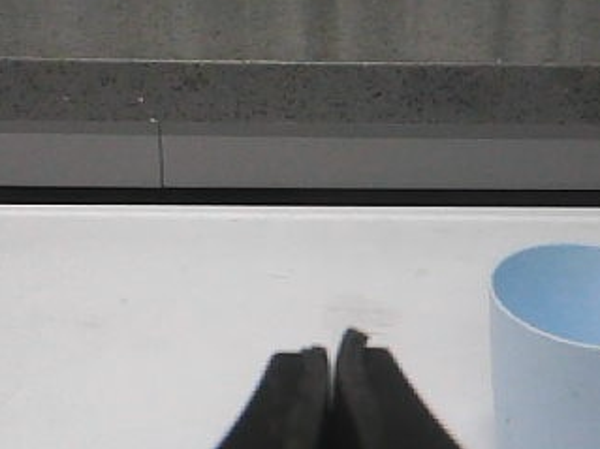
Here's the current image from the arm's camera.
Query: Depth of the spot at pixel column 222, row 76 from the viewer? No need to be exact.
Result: Roughly 0.56 m from the viewpoint.
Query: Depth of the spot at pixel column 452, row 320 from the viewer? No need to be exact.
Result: Roughly 0.48 m from the viewpoint.
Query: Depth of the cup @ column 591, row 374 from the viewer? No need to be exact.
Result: Roughly 0.32 m from the viewpoint.
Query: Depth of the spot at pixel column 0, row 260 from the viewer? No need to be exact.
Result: Roughly 0.53 m from the viewpoint.
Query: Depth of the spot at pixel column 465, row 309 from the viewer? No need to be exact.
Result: Roughly 0.49 m from the viewpoint.
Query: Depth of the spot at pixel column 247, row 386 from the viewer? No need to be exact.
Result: Roughly 0.43 m from the viewpoint.
